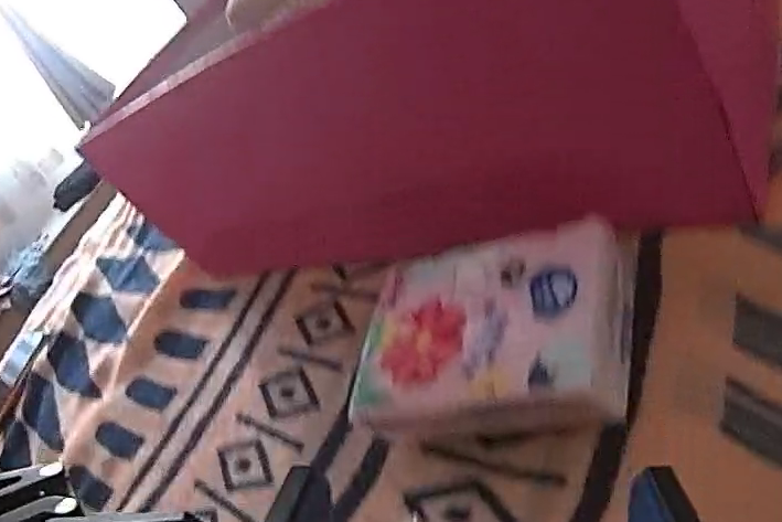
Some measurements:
Question: Relative to the red flower at (427, 339), is the rigid pink cardboard box at (580, 54) on the left or the right in the image?
a. left
b. right
Answer: b. right

Question: Judging by the image, which way, down or up, should the red flower at (427, 339) go to reach the rigid pink cardboard box at (580, 54)?
a. up
b. down
Answer: a. up

Question: Hey, quick question: would the red flower at (427, 339) be too wide for the gripper if the fingers open to 5 centimetres?
a. Yes
b. No
Answer: b. No

